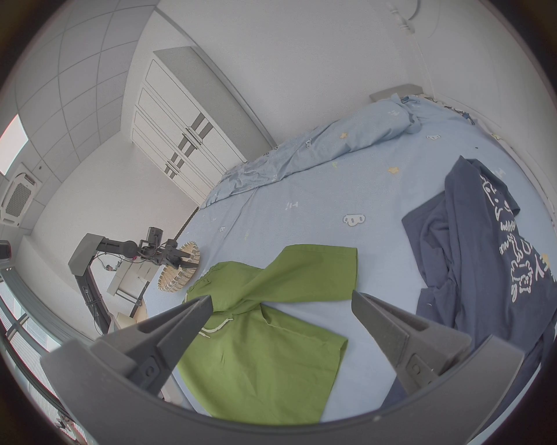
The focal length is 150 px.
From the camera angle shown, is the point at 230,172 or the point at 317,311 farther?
the point at 230,172

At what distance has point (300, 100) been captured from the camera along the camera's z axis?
3.924 ft

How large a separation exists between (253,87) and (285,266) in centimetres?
176.6

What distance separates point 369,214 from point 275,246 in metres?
0.257

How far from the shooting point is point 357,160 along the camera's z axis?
1.504ft

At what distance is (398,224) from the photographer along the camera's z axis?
25.3cm

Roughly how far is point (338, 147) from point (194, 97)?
1.331 meters

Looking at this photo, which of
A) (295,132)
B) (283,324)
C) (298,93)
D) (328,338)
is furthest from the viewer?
(295,132)

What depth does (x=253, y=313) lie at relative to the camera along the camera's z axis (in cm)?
29.7

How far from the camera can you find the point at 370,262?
0.245 m

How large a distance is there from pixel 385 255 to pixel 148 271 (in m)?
3.589

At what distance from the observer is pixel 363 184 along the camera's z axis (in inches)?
14.89

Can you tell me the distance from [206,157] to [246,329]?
1.716 m

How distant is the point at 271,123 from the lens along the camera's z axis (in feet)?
4.898

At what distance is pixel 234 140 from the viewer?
1.292m

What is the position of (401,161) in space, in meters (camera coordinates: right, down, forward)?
(0.358, -0.178, 0.338)

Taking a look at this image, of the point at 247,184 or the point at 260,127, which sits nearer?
the point at 247,184

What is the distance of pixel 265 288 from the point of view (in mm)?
275

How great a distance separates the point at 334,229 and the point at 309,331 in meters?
0.223

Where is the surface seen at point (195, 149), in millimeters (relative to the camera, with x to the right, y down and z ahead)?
(-916, -821, 1446)

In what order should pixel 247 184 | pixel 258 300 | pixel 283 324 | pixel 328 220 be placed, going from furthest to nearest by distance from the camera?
pixel 247 184 → pixel 328 220 → pixel 258 300 → pixel 283 324

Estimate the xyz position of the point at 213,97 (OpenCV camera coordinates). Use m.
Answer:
(-0.618, -1.223, 1.125)

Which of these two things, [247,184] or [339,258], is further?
[247,184]
